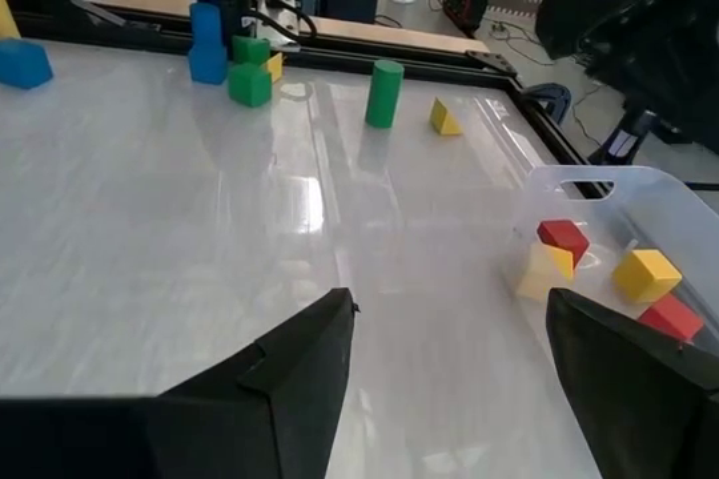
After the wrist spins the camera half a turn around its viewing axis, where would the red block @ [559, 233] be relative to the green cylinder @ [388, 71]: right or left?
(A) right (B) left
B
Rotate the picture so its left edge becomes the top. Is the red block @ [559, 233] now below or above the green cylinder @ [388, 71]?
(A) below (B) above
A
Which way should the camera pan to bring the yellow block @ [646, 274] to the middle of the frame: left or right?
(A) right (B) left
A
